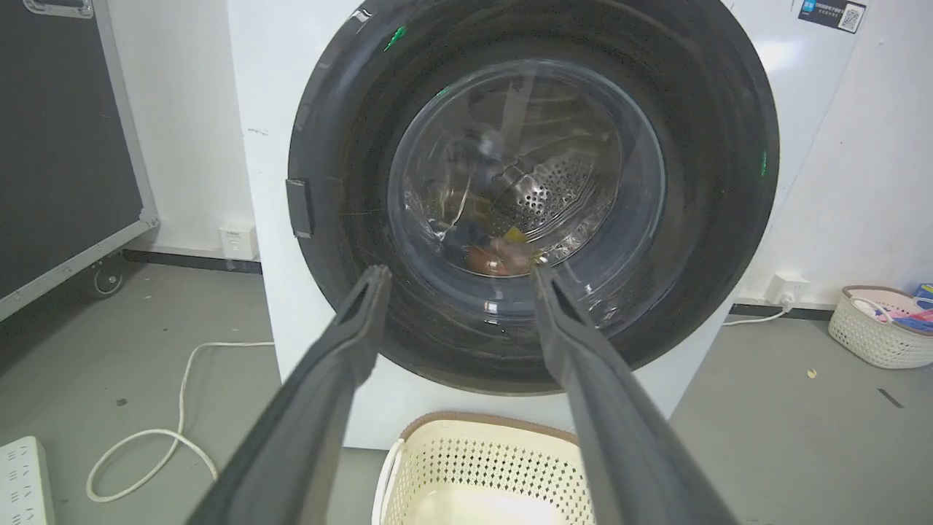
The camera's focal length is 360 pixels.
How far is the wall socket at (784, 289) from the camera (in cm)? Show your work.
Actual span: about 10.8 cm
Edge pixels: (770, 282), (801, 297)
Span in the image = sqrt((801 - 770)^2 + (297 - 282)^2) = 34 px
Depth = focal length * actual span / span in the image = 360 * 10.8 / 34 = 114.4 cm
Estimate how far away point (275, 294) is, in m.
0.458
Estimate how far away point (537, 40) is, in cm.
30.8
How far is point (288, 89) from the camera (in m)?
0.350
